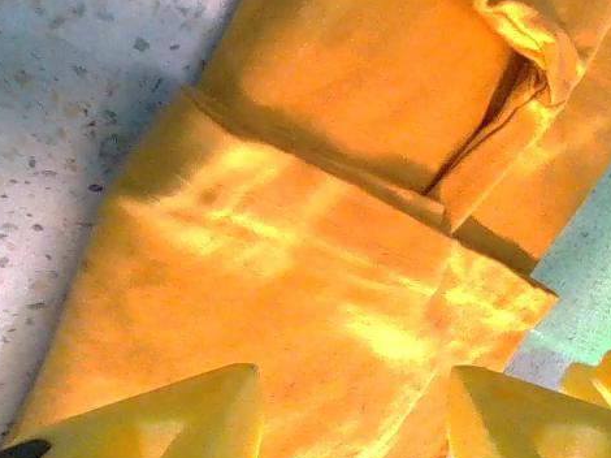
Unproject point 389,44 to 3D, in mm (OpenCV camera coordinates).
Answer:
(23, -51, 137)

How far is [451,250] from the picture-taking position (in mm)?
169

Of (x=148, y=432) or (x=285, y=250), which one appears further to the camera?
(x=285, y=250)

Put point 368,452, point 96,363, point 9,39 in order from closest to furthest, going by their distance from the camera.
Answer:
point 9,39, point 96,363, point 368,452

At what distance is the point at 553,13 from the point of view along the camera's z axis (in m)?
0.16

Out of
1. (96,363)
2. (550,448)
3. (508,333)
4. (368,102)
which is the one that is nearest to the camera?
(550,448)

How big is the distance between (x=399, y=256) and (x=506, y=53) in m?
0.08

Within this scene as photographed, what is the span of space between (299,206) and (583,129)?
0.481 feet

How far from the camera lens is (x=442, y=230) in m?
0.16

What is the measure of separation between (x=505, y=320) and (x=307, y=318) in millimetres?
117

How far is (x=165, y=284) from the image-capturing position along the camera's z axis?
0.397 feet

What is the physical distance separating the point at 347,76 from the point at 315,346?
82 millimetres

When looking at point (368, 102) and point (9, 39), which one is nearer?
point (9, 39)

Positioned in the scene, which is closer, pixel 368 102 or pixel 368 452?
pixel 368 102

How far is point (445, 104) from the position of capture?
15.7 centimetres

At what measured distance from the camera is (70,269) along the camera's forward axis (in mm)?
121

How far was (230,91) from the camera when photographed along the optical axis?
0.12 metres

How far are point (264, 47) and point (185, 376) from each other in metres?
0.09

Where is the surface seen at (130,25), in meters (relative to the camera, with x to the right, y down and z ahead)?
(-0.036, -0.042, 0.105)

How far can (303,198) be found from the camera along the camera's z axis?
13.0 centimetres

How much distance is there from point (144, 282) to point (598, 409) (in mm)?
93

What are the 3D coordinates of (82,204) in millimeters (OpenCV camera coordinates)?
(-49, -5, 116)

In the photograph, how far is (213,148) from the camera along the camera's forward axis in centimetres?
11.1
